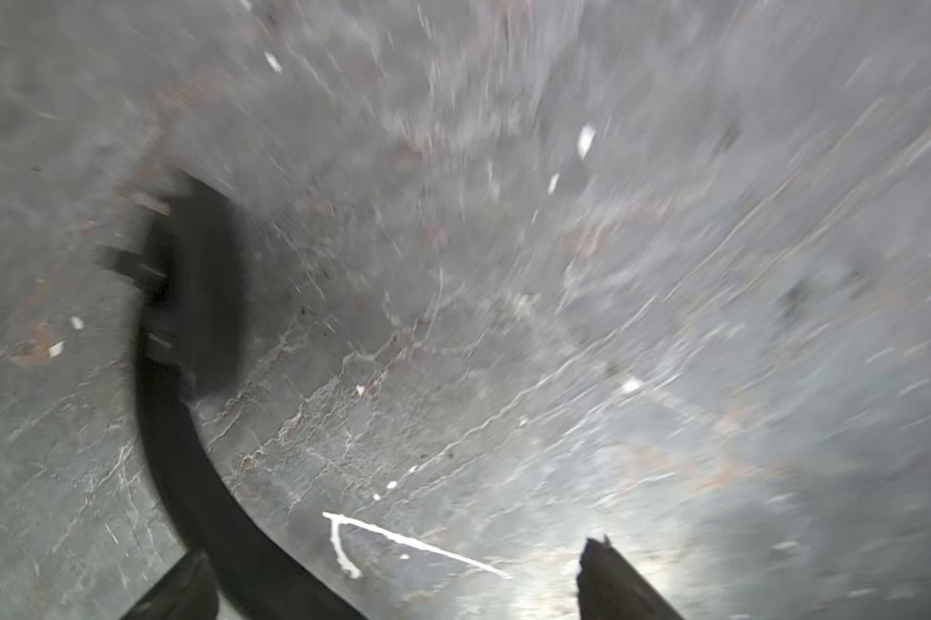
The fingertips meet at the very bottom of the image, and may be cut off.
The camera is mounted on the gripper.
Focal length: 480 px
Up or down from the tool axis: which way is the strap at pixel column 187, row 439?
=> Down.
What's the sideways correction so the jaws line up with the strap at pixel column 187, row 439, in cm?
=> Left 7.9 centimeters.
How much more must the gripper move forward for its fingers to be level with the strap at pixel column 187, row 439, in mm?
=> 81 millimeters.
